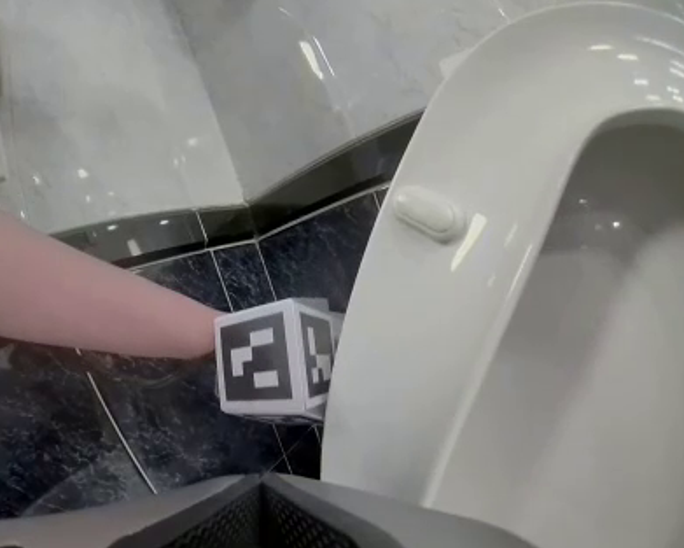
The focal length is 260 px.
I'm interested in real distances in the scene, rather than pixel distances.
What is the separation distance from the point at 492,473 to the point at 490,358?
0.223ft

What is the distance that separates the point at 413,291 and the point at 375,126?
293 mm

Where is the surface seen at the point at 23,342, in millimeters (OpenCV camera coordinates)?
(-320, 51, 139)

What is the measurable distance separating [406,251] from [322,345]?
0.087m

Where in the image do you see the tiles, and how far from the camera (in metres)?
(48, 428), 0.132 metres

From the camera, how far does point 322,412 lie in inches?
6.13

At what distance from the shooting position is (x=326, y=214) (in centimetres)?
40.1

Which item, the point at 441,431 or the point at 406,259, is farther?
the point at 406,259

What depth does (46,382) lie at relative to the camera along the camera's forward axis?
0.483ft

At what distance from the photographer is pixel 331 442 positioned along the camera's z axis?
0.141 m

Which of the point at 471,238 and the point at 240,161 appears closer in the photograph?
the point at 471,238

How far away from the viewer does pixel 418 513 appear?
0.064 meters

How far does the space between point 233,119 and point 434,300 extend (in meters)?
0.479

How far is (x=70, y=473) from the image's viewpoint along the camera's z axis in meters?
0.133

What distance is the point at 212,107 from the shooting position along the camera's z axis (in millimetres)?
441

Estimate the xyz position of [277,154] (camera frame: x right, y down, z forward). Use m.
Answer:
(-0.094, -0.193, 0.413)

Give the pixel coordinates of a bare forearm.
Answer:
[84,296]

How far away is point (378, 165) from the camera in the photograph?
351 mm

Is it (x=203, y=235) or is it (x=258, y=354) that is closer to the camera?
(x=258, y=354)
